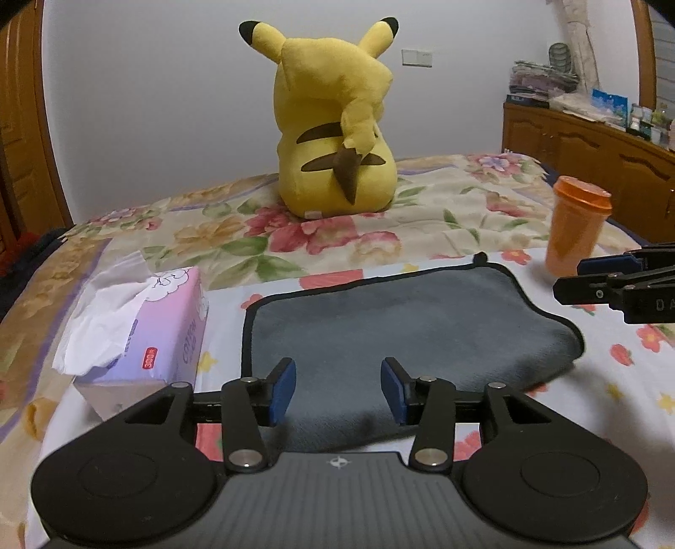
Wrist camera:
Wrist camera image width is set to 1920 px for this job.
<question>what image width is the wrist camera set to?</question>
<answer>It's set to 1920 px.</answer>
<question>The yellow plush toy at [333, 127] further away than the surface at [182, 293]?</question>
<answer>yes</answer>
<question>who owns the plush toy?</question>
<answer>Can't tell from the photo.</answer>
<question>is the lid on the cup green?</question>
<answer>No, it's orange.</answer>
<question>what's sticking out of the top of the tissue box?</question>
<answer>A white tissue is sticking out of the top of the box.</answer>
